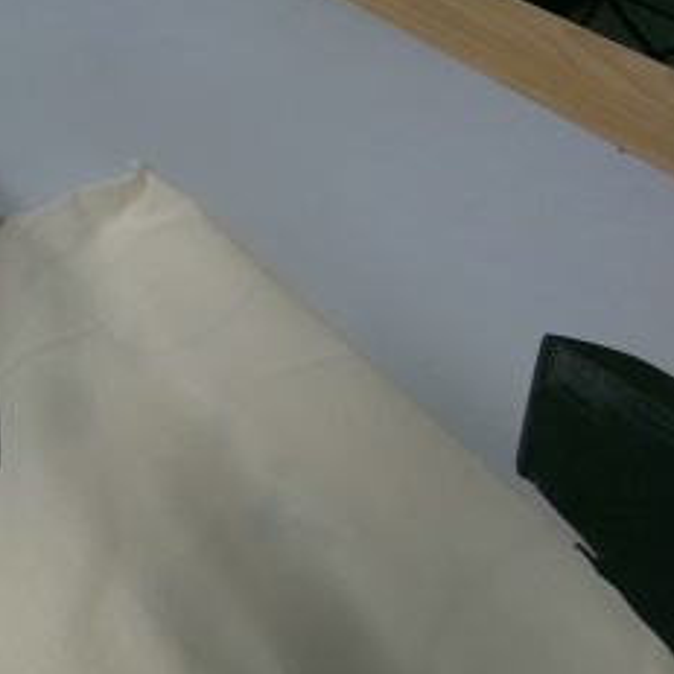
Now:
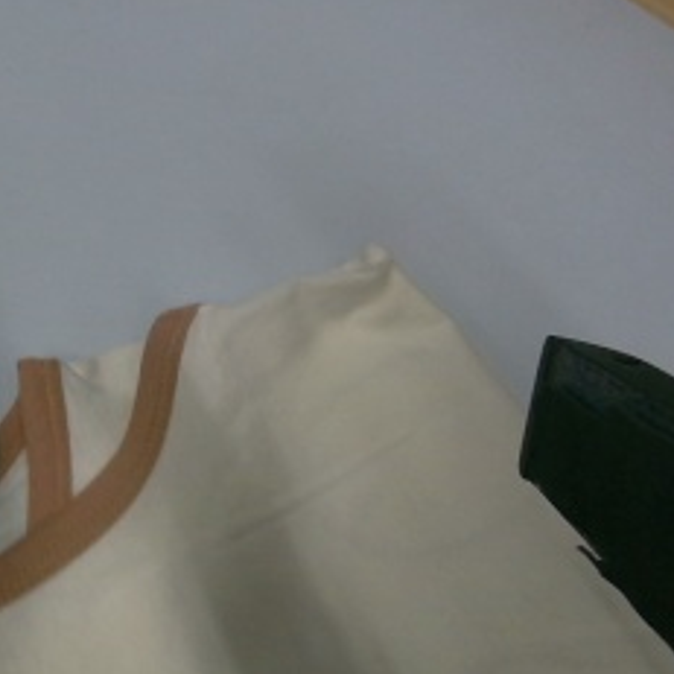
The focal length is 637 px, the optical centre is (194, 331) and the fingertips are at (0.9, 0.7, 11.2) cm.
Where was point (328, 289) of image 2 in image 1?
[100, 190]
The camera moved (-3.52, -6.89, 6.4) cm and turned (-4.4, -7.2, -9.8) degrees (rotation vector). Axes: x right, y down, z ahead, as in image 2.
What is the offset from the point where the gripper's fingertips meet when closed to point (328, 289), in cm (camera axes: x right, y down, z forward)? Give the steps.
In image 1: (100, 190)
Lens distortion: small
Corrected for the turn = (100, 190) rotated by (4.4, 7.2, 9.8) degrees = (209, 132)
Shift in y = 132 − 289 = -157 px
Pixels from centre = 132 − 331 = -199 px
Depth = (focal length × move down − pixels from centre × move ahead) ÷ shift = (637 × (-6.89) − (-199) × 6.4) ÷ (-157) = (-4388.93 − (-1273.6)) ÷ (-157) = -3115.33 ÷ (-157) = 19.8 cm
Right of the camera = (x − centre x) × depth ÷ focal length = (328 − 194) × 19.8 ÷ 637 = 4.2 cm
Down from the camera = (y − centre y) × depth ÷ focal length = (289 − 331) × 19.8 ÷ 637 = -1.3 cm
From the fingertips = (right, down, depth) − fingertips = (4.2, -1.3, 19.8) − (0.9, 0.7, 11.2) = (3.3, -2.0, 8.6) cm
If I closed now, would that point be between the fingertips? no
